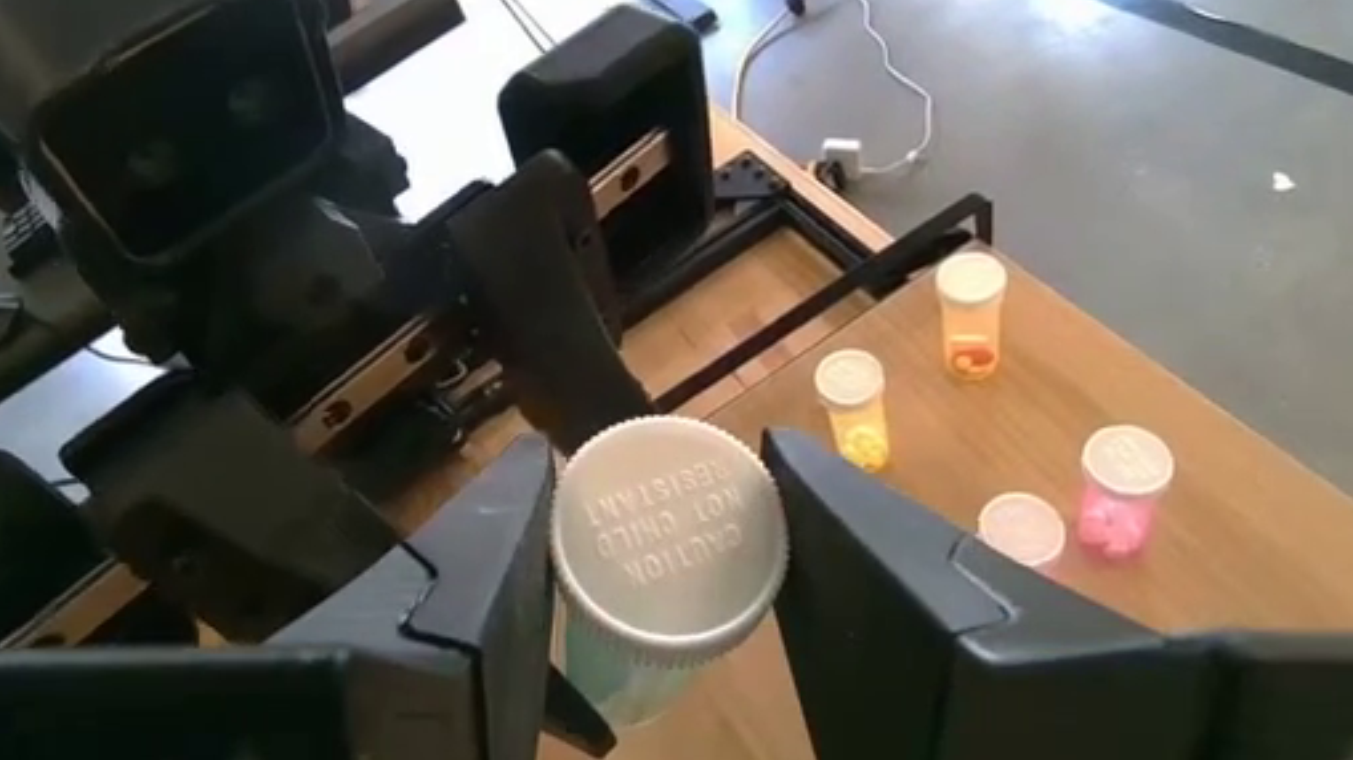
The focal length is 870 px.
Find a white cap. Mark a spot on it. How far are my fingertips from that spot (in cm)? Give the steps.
Where the fingertips would meet: pixel (667, 465), depth ≈ 10.9 cm
White cap: pixel (671, 538), depth ≈ 9.1 cm
Forward = object depth − fingertip depth = 9.1 − 10.9 = -1.8 cm
Right of the fingertips ≈ -0.1 cm
Down from the fingertips ≈ 0.5 cm
Distance = √(forward² + right² + down²) = √((-1.8)² + (-0.1)² + 0.5²) = 1.9 cm
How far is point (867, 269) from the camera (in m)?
0.41
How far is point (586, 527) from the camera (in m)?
0.09
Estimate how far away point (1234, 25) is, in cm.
172.7
